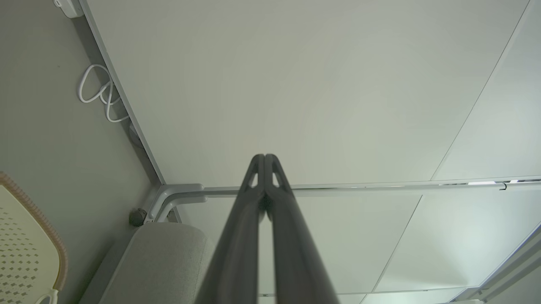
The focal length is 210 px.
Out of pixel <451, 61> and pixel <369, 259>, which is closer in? pixel <451, 61>
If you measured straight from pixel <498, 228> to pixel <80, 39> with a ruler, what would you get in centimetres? about 200.6cm
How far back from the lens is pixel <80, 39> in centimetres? about 57.5cm
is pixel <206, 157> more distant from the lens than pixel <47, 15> yes
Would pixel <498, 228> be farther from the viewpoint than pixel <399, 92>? yes
